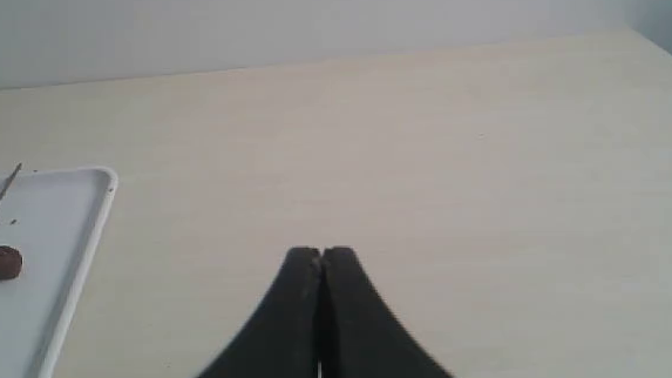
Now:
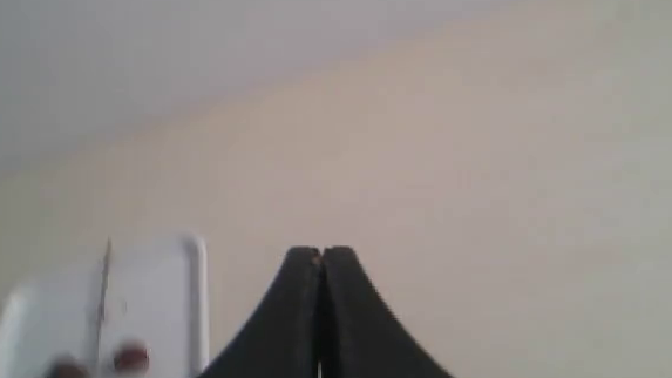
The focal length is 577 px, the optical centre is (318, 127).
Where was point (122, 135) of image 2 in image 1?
[63, 98]
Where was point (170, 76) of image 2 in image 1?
[129, 56]
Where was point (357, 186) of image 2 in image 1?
[286, 165]
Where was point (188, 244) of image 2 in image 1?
[101, 179]
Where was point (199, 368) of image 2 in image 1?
[76, 277]
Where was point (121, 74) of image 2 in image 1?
[82, 40]
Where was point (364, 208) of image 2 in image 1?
[288, 181]
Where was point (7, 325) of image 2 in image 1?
out of view
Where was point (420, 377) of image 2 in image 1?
on the gripper
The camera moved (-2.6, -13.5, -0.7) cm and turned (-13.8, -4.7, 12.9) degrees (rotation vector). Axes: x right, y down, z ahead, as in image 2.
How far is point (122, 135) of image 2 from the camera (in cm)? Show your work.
Match in image 1: (63, 98)
Lens distortion: small
Without the rotation = (63, 98) rotated by (13.8, 4.7, -12.9) degrees = (95, 12)
Parallax in y = 12 - 135 = -123 px
Pixels from centre = 12 - 127 = -115 px
Depth = (focal length * move down - pixels from centre * move ahead) / parallax = (577 * (-13.5) - (-115) * (-0.7)) / (-123) = (-7789.5 - 80.5) / (-123) = -7870 / (-123) = 64.0 cm
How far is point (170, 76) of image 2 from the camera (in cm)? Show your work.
Match in image 1: (129, 56)
Lens distortion: small
Without the rotation = (129, 56) rotated by (13.8, 4.7, -12.9) degrees = (145, -46)
Parallax in y = -46 - 76 = -122 px
Pixels from centre = -46 - 127 = -173 px
Depth = (focal length * move down - pixels from centre * move ahead) / parallax = (577 * (-13.5) - (-173) * (-0.7)) / (-122) = (-7789.5 - 121.1) / (-122) = -7910.6 / (-122) = 64.8 cm
